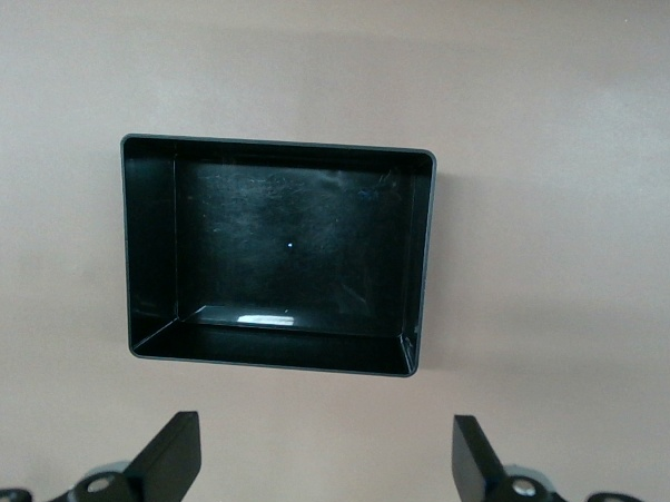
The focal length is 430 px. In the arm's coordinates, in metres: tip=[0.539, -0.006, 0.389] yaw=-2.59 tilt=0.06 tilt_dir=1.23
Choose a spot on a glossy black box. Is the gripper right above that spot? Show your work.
Glossy black box: at (275, 253)
Where the gripper would land: (362, 267)
Offset right in the picture ≈ -0.111 m
Offset up in the picture ≈ 0.020 m
Picture right, in the arm's axes = (cos(yaw), sin(yaw)) = (cos(-2.59), sin(-2.59)) = (-0.852, -0.524)
Picture up, in the arm's axes = (-sin(yaw), cos(yaw)) = (0.524, -0.852)
Move = offset right · picture right + offset up · picture up = -0.111 · (-0.852, -0.524) + 0.020 · (0.524, -0.852) = (0.105, 0.041) m
Target = tip + move = (0.539, -0.006) + (0.105, 0.041) = (0.644, 0.035) m
Length of the move = √(0.105² + 0.041²) = 0.113 m
Lined up (within 0.02 m)? 0.113 ≥ 0.02, so no
